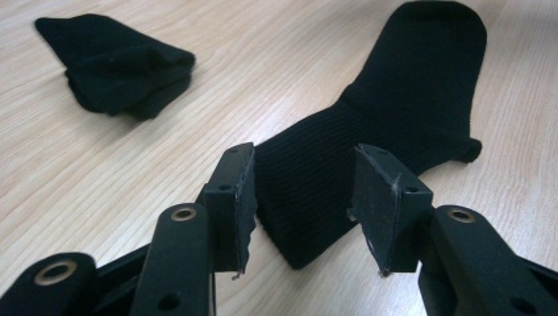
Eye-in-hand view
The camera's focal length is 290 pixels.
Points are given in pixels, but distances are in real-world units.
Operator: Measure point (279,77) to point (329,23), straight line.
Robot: 0.091 m
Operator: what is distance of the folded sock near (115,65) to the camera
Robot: 0.172 m
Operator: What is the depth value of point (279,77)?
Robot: 0.219 m
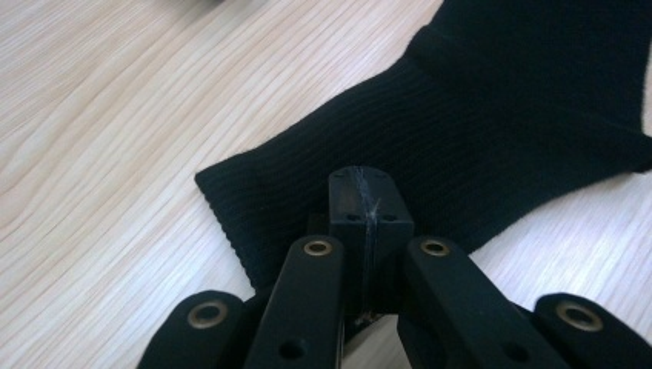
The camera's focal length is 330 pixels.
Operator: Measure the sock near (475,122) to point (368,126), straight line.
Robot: 0.035 m
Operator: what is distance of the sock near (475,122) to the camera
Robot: 0.107 m
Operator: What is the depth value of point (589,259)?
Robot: 0.101 m
